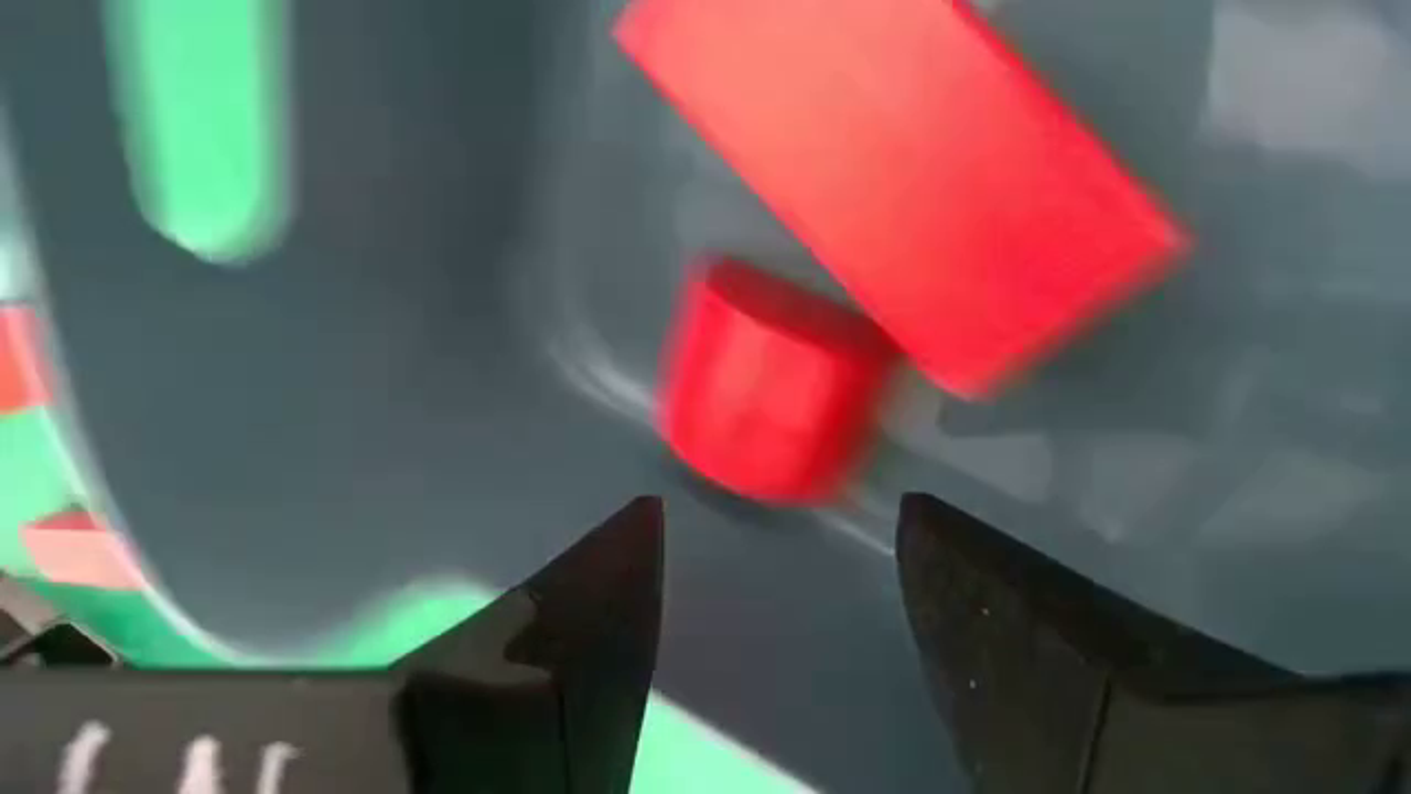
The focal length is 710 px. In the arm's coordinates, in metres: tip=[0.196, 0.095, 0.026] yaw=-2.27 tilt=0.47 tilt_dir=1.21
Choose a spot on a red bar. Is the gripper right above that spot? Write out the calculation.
Red bar: pixel (894, 164)
Spot straight below the gripper: (800, 479)
Offset right in the image ≈ 0.010 m
Offset up in the image ≈ 0.054 m
Image right, in the arm's axes = (cos(yaw), sin(yaw)) = (cos(-2.27), sin(-2.27)) = (-0.644, -0.765)
Image up, in the arm's axes = (-sin(yaw), cos(yaw)) = (0.765, -0.644)
Move = offset right × image right + offset up × image up = 0.010 × (-0.644, -0.765) + 0.054 × (0.765, -0.644) = (0.035, -0.042) m
Goal = tip + move = (0.196, 0.095) + (0.035, -0.042) = (0.231, 0.053) m
Distance to move = √(0.035² + (-0.042)²) = 0.055 m
Lined up (within 0.02 m)? 0.055 ≥ 0.02, so no
